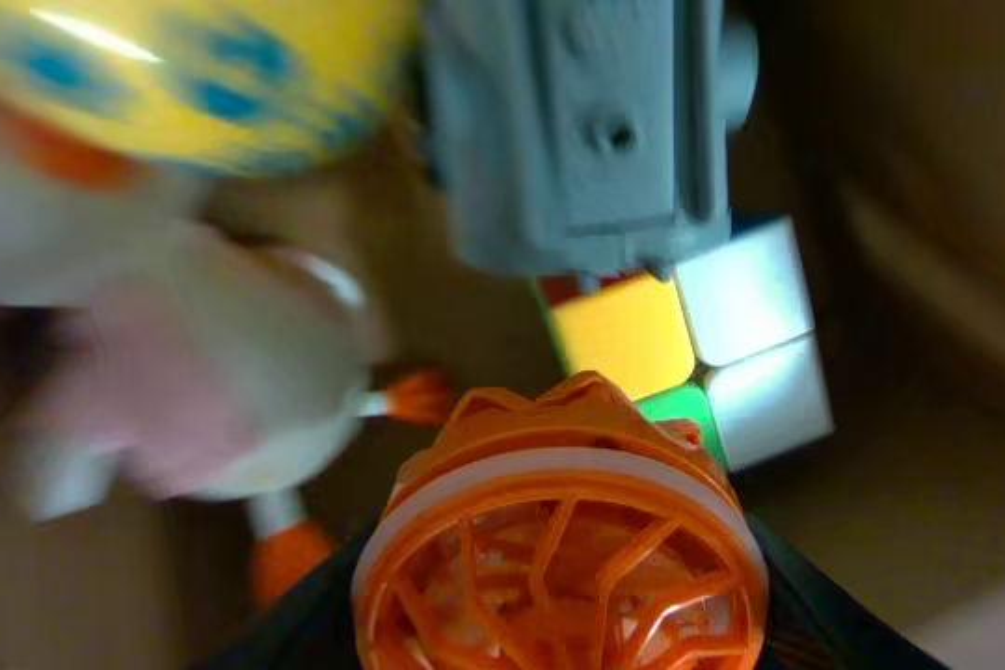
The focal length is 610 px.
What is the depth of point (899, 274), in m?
0.147
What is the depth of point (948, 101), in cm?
10.8
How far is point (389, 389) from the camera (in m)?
0.155
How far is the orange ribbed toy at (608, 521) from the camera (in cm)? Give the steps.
Physical span ~ 4.6 cm
Endpoints: (382, 521), (743, 521)
Apparent span = 743 - 382 = 361 px
Depth = focal length * physical span / apparent span = 610 * 4.6 / 361 = 7.8 cm
